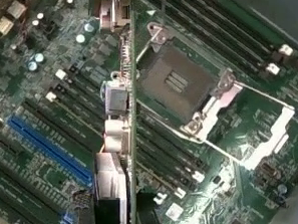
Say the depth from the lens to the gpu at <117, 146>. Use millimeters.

157 mm

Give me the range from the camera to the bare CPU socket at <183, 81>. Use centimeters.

36.4 cm

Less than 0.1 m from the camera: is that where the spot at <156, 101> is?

No

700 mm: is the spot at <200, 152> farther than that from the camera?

No

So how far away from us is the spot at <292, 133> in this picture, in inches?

14.9 in

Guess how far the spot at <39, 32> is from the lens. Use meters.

0.345 m

